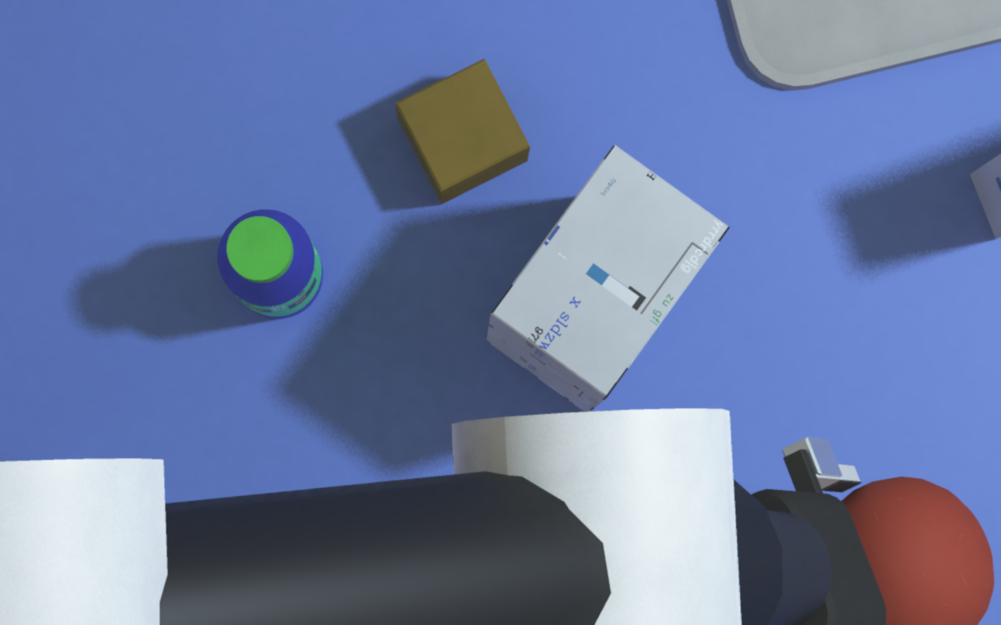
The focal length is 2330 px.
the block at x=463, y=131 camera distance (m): 1.158
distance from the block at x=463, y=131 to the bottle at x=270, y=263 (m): 0.133
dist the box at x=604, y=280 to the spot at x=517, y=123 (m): 0.149
